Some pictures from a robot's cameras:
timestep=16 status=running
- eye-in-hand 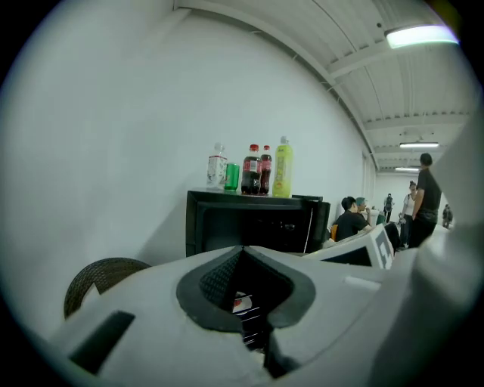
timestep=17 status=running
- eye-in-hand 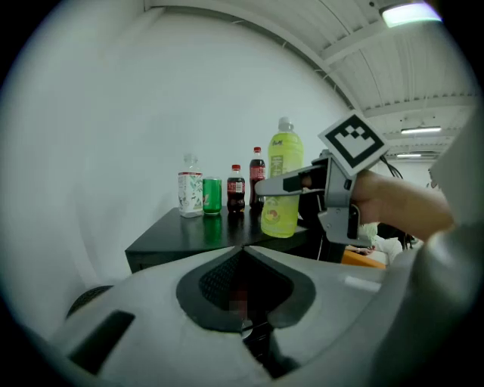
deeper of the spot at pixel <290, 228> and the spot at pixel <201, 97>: The spot at pixel <201, 97>
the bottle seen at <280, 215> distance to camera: 168 millimetres
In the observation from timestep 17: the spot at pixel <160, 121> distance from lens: 412 millimetres
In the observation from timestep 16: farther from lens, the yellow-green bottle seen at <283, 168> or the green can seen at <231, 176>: The green can
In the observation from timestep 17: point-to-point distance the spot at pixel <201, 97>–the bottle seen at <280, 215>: 673 millimetres
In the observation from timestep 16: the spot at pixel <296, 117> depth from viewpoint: 871 millimetres
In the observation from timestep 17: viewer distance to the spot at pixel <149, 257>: 118 millimetres
